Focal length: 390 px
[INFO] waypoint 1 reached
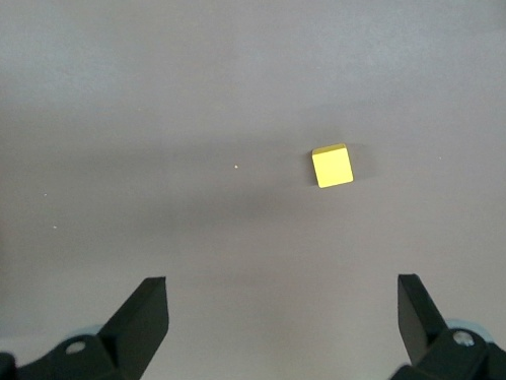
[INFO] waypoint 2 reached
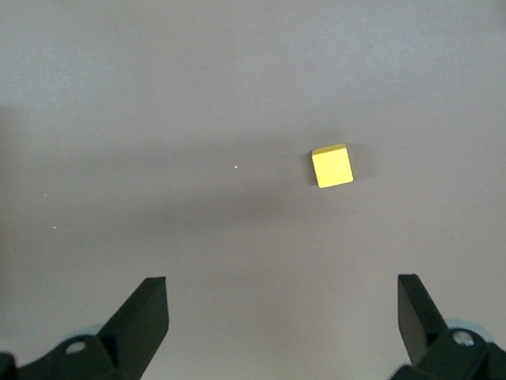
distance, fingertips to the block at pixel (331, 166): 39.8cm
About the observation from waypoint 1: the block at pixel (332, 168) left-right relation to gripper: right
